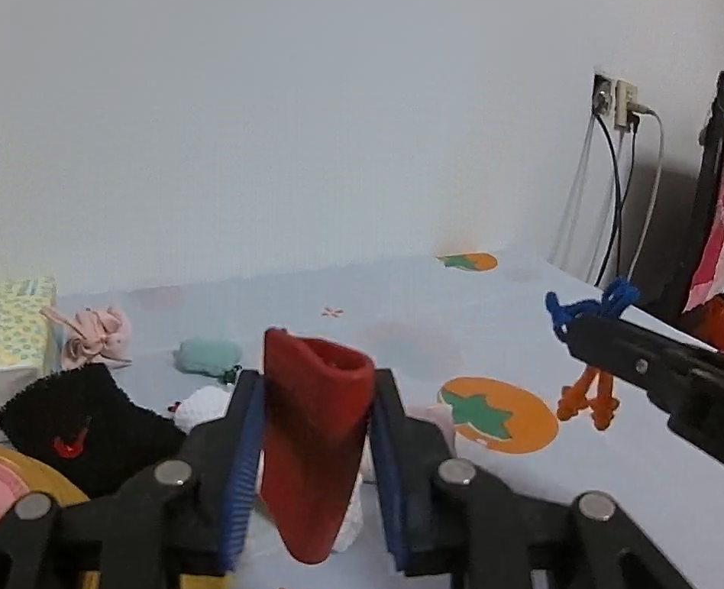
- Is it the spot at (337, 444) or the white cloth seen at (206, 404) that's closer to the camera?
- the spot at (337, 444)
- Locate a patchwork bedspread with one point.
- can't see any patchwork bedspread
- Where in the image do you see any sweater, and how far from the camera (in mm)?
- not found
